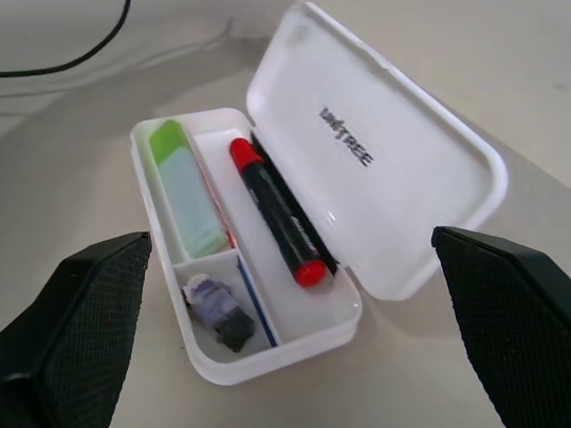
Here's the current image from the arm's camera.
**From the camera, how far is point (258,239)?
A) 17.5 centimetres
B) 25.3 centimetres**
B

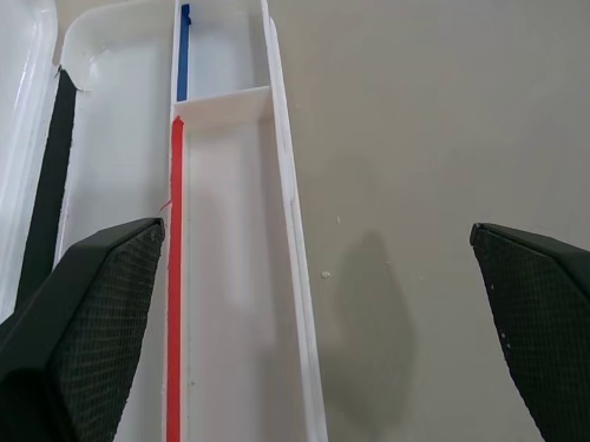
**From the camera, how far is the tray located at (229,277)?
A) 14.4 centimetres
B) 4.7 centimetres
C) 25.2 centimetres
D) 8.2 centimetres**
A

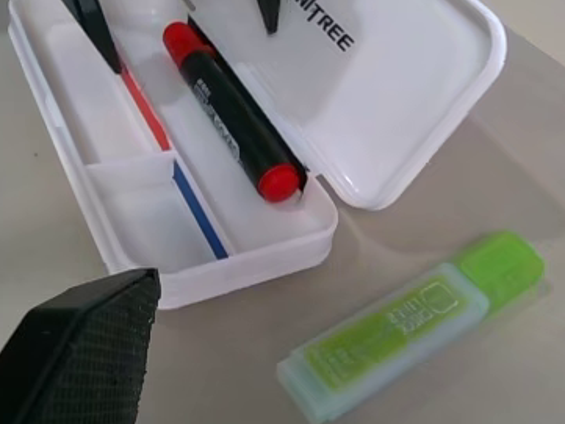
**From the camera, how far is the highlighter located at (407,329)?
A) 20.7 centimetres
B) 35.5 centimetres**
A

